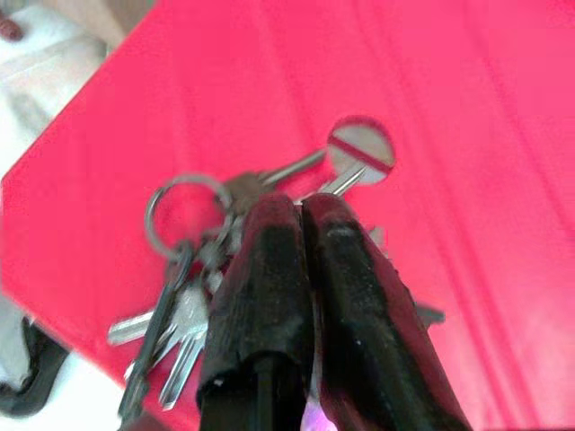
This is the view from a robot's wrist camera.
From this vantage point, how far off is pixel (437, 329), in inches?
5.0 in.
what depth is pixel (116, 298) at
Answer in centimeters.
I'd estimate 12.7 cm.
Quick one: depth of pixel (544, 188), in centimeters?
13.4 cm, roughly.
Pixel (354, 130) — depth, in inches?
Estimated at 5.8 in.
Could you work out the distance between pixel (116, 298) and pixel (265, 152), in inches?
Straight line: 3.0 in.
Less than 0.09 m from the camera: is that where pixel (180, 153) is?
no
